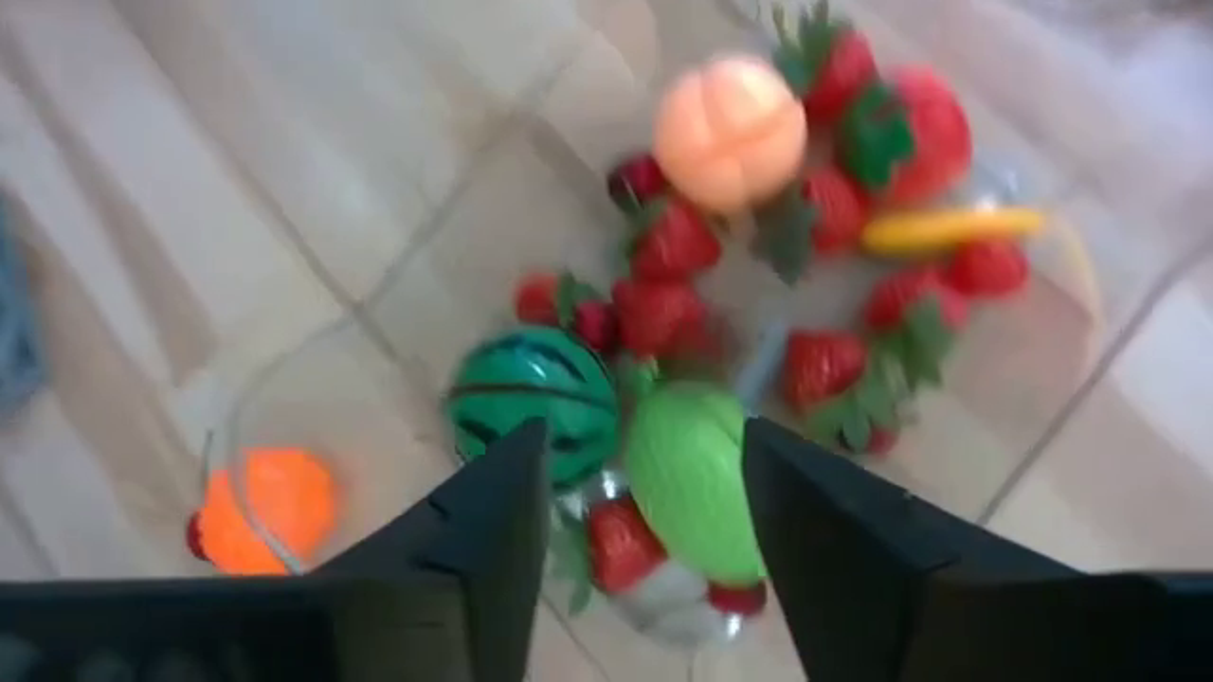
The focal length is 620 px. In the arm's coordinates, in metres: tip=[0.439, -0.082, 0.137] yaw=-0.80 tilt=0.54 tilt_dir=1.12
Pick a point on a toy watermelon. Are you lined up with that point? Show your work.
Toy watermelon: at (533, 376)
Going straight down, the gripper lands at: (696, 437)
Error right in the picture: about -0.050 m
Error up in the picture: about 0.020 m
Picture right, in the arm's axes = (cos(yaw), sin(yaw)) = (cos(-0.80), sin(-0.80)) = (0.697, -0.717)
Picture up, in the arm's axes = (-sin(yaw), cos(yaw)) = (0.717, 0.697)
Move = error right * picture right + error up * picture up = -0.050 * (0.697, -0.717) + 0.020 * (0.717, 0.697) = (-0.021, 0.050) m
New position = tip + move = (0.439, -0.082) + (-0.021, 0.050) = (0.418, -0.032) m
Length of the move = sqrt((-0.021)^2 + 0.050^2) = 0.054 m
Lined up (within 0.02 m)? 0.054 >= 0.02, so no
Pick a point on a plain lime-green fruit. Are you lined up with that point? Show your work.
Plain lime-green fruit: at (688, 419)
Going straight down, the gripper lands at: (696, 437)
Error right in the picture: about -0.003 m
Error up in the picture: about 0.006 m
Picture right, in the arm's axes = (cos(yaw), sin(yaw)) = (cos(-0.80), sin(-0.80)) = (0.697, -0.717)
Picture up, in the arm's axes = (-sin(yaw), cos(yaw)) = (0.717, 0.697)
Move = error right * picture right + error up * picture up = -0.003 * (0.697, -0.717) + 0.006 * (0.717, 0.697) = (0.002, 0.006) m
New position = tip + move = (0.439, -0.082) + (0.002, 0.006) = (0.441, -0.076) m
Length of the move = sqrt(0.002^2 + 0.006^2) = 0.006 m
Lined up (within 0.02 m)? 0.006 < 0.02, so yes
